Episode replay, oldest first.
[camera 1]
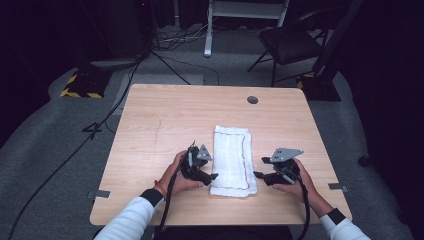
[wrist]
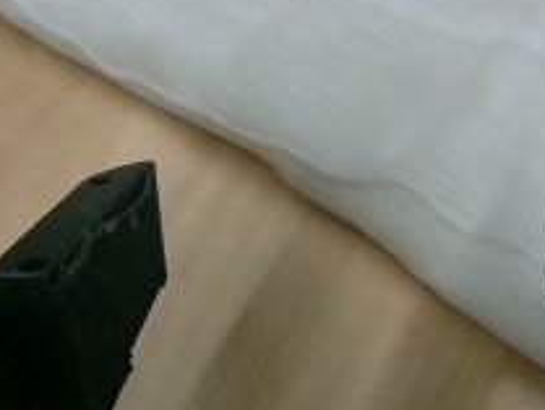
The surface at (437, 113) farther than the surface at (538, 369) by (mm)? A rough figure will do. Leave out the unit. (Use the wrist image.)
21

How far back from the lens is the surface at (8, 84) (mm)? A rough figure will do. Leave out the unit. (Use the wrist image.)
154

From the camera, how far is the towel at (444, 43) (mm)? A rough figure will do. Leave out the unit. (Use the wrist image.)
144

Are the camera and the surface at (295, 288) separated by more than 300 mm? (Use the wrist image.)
No

